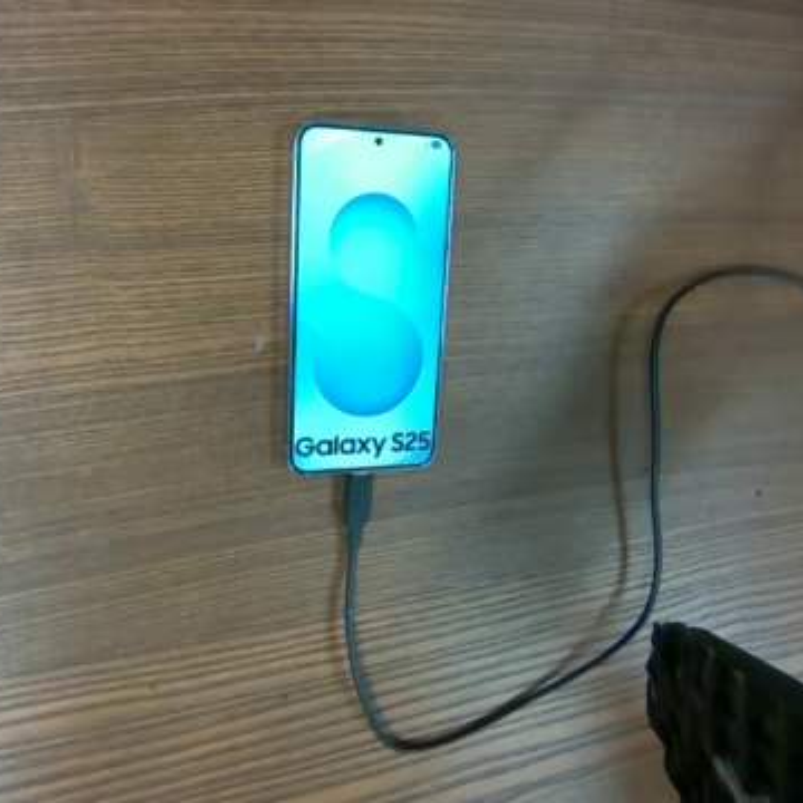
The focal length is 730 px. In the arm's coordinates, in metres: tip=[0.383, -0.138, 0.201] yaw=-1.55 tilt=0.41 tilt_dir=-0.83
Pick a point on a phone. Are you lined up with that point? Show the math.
Phone: at (371, 170)
Where the gripper would land: (158, 391)
Error right in the picture: about 0.088 m
Error up in the picture: about 0.090 m
Picture right, in the arm's axes = (cos(yaw), sin(yaw)) = (cos(-1.55), sin(-1.55)) = (0.021, -1.000)
Picture up, in the arm's axes = (-sin(yaw), cos(yaw)) = (1.000, 0.021)
Move = error right * picture right + error up * picture up = 0.088 * (0.021, -1.000) + 0.090 * (1.000, 0.021) = (0.092, -0.086) m
New position = tip + move = (0.383, -0.138) + (0.092, -0.086) = (0.475, -0.224) m
Distance to move = sqrt(0.092^2 + (-0.086)^2) = 0.126 m
Lined up (within 0.02 m)? 0.126 >= 0.02, so no
